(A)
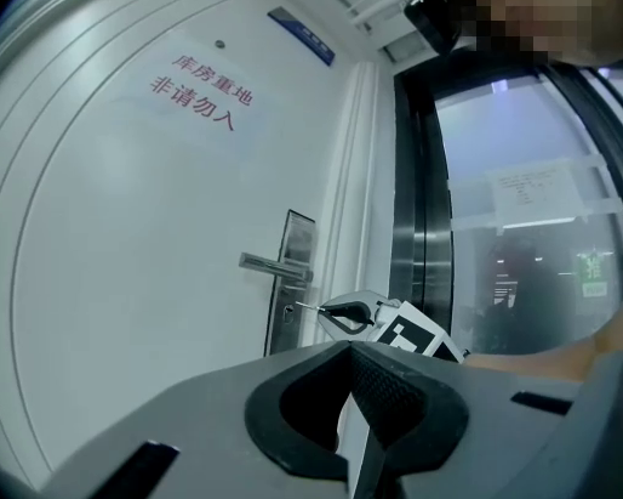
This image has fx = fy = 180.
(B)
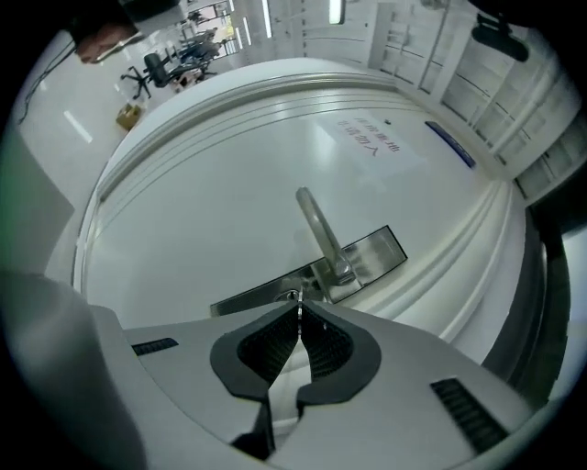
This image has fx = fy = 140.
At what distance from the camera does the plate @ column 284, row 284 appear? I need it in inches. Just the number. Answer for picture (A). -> 14
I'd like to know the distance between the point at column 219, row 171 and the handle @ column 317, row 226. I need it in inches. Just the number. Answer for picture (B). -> 11
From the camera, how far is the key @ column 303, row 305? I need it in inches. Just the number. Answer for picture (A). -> 15
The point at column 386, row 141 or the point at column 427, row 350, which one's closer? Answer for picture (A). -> point at column 427, row 350
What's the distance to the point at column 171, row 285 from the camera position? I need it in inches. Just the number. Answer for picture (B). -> 8
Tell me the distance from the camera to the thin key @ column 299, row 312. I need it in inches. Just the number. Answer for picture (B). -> 4
